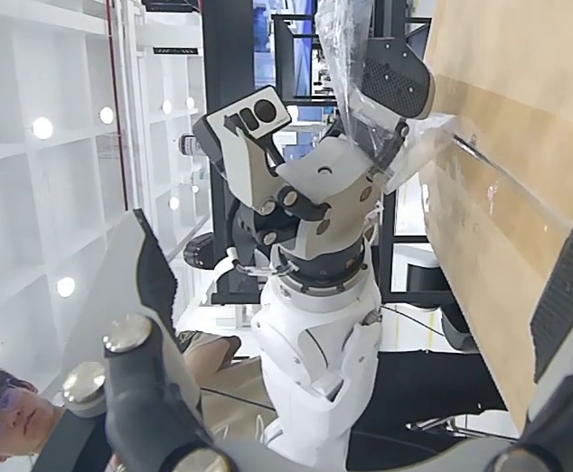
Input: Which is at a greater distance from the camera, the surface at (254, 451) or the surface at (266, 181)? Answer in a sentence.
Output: The surface at (266, 181) lies farther out.
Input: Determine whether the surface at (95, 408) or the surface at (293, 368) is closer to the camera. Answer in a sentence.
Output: The nearer one is the surface at (95, 408).
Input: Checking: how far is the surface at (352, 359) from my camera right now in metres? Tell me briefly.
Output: About 0.375 m.
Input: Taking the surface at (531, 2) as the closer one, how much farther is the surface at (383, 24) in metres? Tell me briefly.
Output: Approximately 0.793 m.
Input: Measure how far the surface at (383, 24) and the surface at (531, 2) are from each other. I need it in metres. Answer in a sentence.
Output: It's about 0.890 m.
